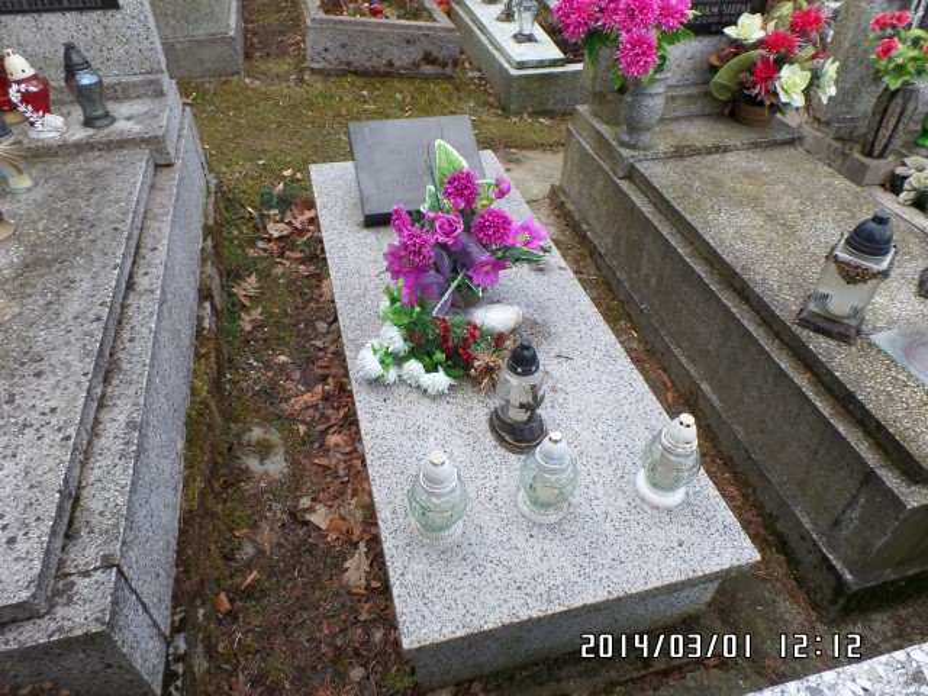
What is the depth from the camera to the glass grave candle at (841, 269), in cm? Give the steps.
Edge pixels: (885, 211), (823, 335)
Real size across the view ~ 33.9 cm
Apparent size = sqrt((885 - 823)**2 + (335 - 211)**2) = 139 px
Focal length ~ 620 px
Distance = focal length * real size / apparent size = 620 * 33.9 / 139 = 151.2 cm
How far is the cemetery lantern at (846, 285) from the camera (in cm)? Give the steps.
Edge pixels: (885, 211), (822, 335)
Real size across the view ~ 34.0 cm
Apparent size = sqrt((885 - 822)**2 + (335 - 211)**2) = 139 px
Distance = focal length * real size / apparent size = 620 * 34.0 / 139 = 151.7 cm
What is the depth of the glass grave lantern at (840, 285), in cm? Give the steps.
Edge pixels: (885, 211), (823, 335)
Real size across the view ~ 34.0 cm
Apparent size = sqrt((885 - 823)**2 + (335 - 211)**2) = 139 px
Distance = focal length * real size / apparent size = 620 * 34.0 / 139 = 151.7 cm
